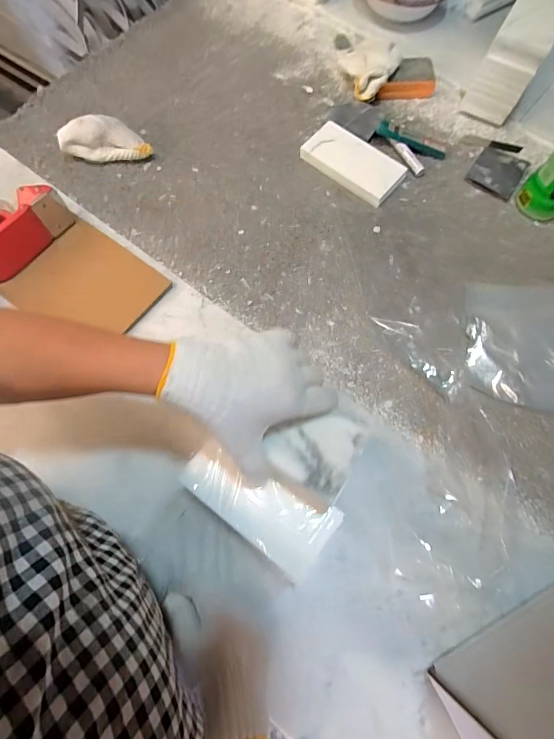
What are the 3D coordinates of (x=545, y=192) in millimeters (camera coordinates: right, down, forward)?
(377, -249, 557)

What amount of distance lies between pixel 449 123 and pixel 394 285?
33.3cm

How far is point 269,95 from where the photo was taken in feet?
2.177

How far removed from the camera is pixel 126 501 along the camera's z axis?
1.433 feet

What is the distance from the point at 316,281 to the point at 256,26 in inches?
21.16

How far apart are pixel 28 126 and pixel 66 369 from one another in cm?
56.2

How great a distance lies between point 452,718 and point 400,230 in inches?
22.62

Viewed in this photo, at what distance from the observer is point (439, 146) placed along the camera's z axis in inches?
25.04

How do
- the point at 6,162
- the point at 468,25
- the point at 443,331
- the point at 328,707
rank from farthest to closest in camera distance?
the point at 468,25
the point at 6,162
the point at 443,331
the point at 328,707

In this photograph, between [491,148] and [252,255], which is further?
[491,148]

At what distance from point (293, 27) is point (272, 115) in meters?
0.236

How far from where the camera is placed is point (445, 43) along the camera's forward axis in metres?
0.740

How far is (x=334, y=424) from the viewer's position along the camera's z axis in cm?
36.6

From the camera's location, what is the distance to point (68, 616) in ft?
0.622

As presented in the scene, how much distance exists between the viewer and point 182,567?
1.339ft

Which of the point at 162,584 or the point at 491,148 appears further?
the point at 491,148

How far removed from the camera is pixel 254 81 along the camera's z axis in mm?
667

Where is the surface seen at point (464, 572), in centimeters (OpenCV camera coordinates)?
(19.8, 21.4, 41.8)

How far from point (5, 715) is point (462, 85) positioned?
3.076ft

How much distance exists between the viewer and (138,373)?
0.989ft

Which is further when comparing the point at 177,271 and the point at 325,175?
the point at 325,175

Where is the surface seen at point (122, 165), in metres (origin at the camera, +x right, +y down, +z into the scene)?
(-0.237, -0.313, 0.608)

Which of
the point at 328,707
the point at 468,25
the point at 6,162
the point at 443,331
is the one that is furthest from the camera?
the point at 468,25
